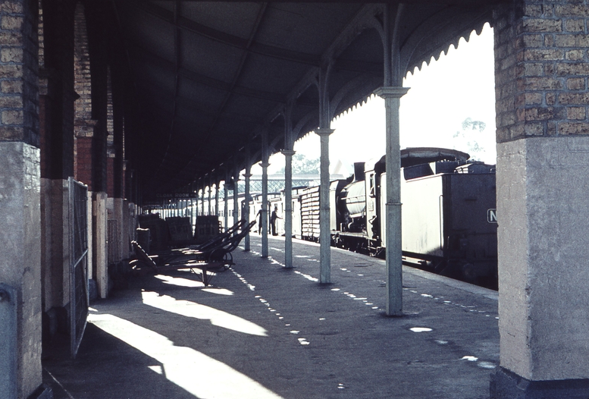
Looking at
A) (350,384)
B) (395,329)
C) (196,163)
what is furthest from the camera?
(196,163)

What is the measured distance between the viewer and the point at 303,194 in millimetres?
26687

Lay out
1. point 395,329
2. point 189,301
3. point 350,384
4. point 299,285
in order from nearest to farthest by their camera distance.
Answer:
1. point 350,384
2. point 395,329
3. point 189,301
4. point 299,285

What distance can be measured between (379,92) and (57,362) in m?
4.73

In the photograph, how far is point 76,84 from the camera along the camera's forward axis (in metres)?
9.42

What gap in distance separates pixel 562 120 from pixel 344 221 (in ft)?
55.2

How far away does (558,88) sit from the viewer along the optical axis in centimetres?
357

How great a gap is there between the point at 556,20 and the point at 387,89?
11.0ft

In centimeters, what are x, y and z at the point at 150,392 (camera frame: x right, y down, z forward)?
(-106, 141, 401)

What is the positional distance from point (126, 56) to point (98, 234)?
542 centimetres

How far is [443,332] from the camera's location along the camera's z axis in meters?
5.91

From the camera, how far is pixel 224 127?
636 inches

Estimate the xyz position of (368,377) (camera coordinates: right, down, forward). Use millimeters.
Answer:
(594, 1420, 4369)

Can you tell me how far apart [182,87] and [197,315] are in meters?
6.93

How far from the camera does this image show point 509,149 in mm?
3702

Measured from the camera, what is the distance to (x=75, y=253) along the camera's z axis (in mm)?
5227

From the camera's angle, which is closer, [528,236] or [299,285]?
[528,236]

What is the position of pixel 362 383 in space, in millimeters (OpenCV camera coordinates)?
(526, 1416, 4213)

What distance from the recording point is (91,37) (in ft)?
31.1

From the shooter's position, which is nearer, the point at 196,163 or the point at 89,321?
the point at 89,321

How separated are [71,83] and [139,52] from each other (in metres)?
5.19

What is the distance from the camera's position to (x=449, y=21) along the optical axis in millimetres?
6775

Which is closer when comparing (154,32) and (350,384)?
(350,384)
